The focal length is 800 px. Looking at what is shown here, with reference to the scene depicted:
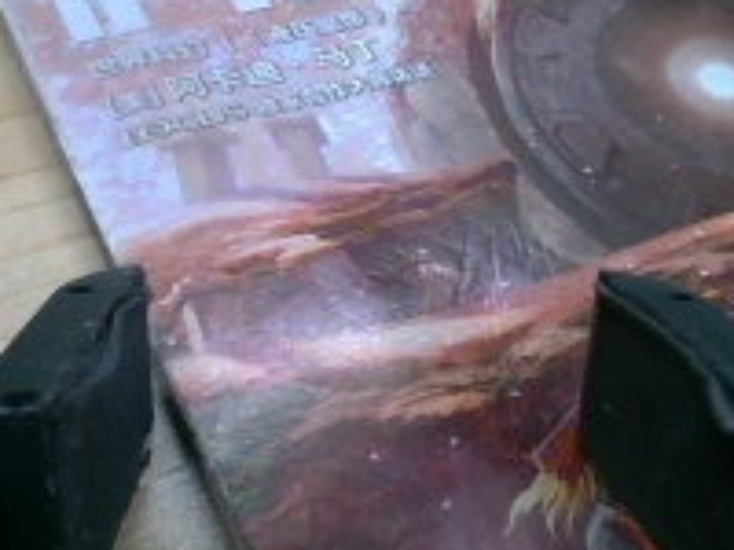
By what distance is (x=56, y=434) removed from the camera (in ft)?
0.214

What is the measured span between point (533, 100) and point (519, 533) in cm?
7.8

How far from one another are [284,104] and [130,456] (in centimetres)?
7.5

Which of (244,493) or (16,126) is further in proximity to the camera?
(16,126)

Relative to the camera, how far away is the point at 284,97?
0.470 feet

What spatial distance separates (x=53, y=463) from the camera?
0.065 meters

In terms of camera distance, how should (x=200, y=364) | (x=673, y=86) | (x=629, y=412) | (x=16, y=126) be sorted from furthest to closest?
1. (x=673, y=86)
2. (x=16, y=126)
3. (x=200, y=364)
4. (x=629, y=412)

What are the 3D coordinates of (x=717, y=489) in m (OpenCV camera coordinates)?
(0.030, 0.019, 0.072)

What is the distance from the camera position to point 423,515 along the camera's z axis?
0.104 metres

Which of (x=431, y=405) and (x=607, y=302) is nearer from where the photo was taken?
(x=607, y=302)

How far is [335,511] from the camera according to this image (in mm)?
102

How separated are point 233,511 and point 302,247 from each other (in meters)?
0.043

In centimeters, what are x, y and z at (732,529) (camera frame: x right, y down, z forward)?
(3.0, 2.1, 6.9)

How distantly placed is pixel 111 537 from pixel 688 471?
0.057 metres

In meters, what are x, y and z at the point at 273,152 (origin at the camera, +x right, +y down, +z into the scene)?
(-0.016, -0.021, 0.135)

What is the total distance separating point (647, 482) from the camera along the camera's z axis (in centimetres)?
8.2

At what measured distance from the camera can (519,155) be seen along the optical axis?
0.439 feet

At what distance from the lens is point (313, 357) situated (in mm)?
113

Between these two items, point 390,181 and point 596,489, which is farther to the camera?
point 390,181

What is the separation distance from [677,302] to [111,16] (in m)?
0.112

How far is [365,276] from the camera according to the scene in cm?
12.1

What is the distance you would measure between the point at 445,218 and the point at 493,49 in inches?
1.81

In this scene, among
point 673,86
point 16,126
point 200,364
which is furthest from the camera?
point 673,86
